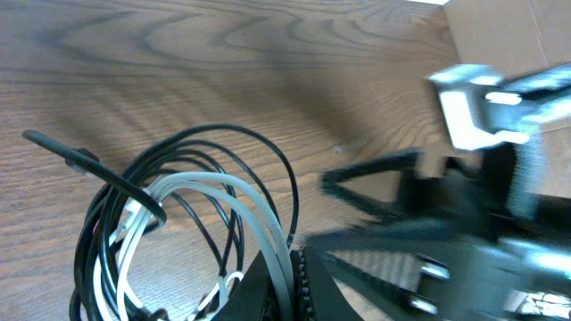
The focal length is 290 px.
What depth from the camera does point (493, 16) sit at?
0.719 metres

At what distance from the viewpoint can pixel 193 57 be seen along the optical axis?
0.398 meters

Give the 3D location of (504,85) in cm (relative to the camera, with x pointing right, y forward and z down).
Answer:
(10.0, 13.2, -3.5)

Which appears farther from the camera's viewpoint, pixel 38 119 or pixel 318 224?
pixel 318 224

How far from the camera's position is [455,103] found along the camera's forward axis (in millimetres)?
140

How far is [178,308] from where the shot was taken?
1.082 feet

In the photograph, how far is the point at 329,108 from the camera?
1.671 feet

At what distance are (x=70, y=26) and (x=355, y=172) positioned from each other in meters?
0.359

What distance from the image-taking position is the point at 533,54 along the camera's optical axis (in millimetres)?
673

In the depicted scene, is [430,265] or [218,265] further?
[218,265]

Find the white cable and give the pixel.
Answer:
(211,176)

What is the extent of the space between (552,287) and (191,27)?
1.477ft

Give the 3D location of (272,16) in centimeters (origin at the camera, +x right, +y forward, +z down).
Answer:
(-2.5, 48.3, -24.2)

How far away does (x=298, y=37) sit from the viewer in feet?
1.654

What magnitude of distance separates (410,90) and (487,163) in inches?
21.09

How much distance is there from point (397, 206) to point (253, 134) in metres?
0.254

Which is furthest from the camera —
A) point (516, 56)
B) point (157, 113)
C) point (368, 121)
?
point (516, 56)

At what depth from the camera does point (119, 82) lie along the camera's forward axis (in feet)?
1.128

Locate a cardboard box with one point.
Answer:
(500, 37)
